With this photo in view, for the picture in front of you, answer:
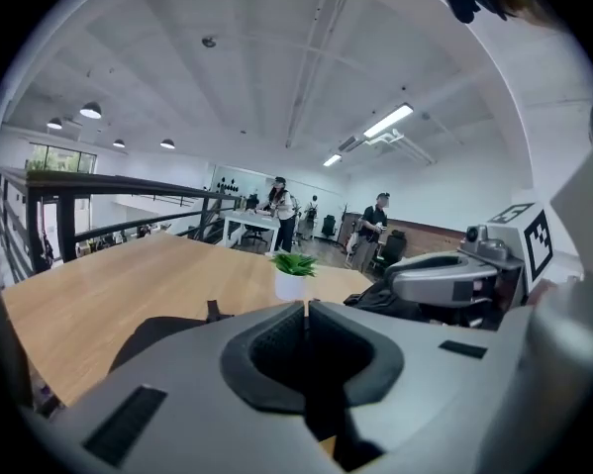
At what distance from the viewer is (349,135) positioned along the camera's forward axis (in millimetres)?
3339

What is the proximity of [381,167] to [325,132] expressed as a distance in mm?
1975

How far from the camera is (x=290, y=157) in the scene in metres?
5.339

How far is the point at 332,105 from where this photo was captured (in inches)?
97.12

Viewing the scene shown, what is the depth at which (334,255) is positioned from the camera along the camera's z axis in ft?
13.222

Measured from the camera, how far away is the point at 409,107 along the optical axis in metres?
1.309

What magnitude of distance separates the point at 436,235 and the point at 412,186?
128.3 centimetres

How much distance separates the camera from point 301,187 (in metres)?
5.559

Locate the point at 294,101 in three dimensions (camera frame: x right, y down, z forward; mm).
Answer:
(-72, -2905, 2499)

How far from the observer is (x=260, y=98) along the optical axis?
2.761 metres

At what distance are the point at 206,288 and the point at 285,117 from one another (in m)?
4.536

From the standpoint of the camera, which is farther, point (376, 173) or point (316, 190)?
point (316, 190)

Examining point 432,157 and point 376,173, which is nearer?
point 432,157

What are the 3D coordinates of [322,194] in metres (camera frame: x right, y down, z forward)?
(0.995, -1.656, 5.583)

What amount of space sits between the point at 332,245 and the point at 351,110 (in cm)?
413.4

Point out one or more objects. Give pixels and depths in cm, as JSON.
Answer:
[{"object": "small potted plant", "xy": [293, 273], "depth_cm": 42.5}]

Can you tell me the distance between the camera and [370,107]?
2130 millimetres

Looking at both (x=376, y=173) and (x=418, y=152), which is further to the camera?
(x=376, y=173)
